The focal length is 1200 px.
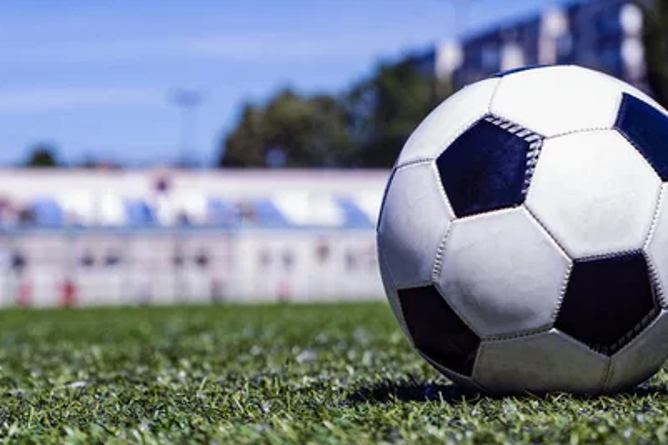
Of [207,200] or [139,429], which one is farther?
[207,200]

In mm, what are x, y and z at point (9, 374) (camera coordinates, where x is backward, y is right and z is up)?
(-7735, -2100, -981)

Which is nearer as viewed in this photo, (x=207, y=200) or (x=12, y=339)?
(x=12, y=339)

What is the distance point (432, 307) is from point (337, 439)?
1.46 meters

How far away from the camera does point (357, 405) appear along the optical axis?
526cm

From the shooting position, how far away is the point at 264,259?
1555 inches

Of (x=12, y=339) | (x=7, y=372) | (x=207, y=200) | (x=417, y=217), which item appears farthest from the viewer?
(x=207, y=200)

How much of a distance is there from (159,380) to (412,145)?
2.42 meters

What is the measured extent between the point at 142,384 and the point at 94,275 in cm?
3081

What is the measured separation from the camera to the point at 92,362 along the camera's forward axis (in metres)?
8.93

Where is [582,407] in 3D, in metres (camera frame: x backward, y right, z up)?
(-4.91, 1.00, -0.75)

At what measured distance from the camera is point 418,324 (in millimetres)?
5432

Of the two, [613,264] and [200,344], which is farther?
[200,344]

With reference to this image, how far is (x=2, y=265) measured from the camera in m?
37.0

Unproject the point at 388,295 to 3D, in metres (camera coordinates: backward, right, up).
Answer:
(-5.61, 0.25, -0.34)

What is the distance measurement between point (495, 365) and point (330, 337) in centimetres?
597

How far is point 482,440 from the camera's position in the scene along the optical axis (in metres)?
3.90

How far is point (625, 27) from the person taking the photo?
78.3 m

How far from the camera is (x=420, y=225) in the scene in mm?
5234

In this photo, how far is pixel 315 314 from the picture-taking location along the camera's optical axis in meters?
18.3

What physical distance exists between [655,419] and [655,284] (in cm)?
86

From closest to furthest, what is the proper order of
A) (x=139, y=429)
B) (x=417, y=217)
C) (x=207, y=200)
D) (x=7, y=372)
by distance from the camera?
(x=139, y=429) → (x=417, y=217) → (x=7, y=372) → (x=207, y=200)

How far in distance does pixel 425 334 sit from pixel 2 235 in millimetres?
33581
